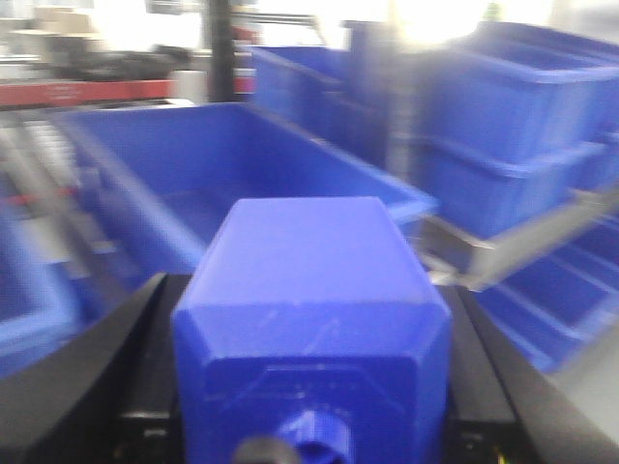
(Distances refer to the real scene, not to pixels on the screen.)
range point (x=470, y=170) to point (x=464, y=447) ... 0.85 meters.
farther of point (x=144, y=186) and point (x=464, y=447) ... Point (x=144, y=186).
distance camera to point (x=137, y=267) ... 0.59 meters.
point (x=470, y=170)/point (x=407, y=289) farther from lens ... Point (x=470, y=170).
